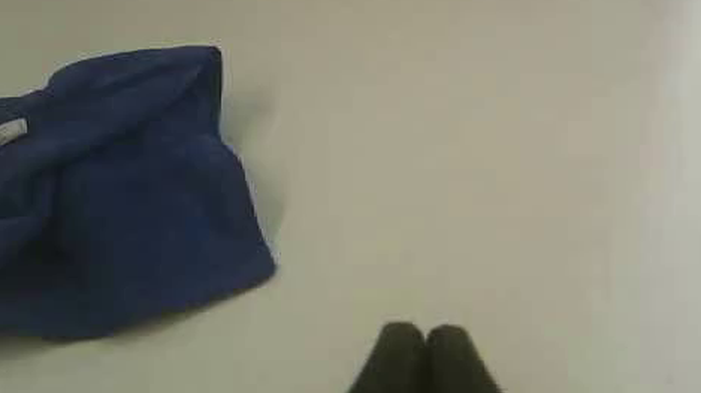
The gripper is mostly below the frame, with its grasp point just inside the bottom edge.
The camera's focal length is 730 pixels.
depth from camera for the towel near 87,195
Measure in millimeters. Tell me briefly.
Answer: It's roughly 355 mm from the lens.
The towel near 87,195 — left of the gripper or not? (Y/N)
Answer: Y
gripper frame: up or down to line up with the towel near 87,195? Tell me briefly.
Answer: Move down.
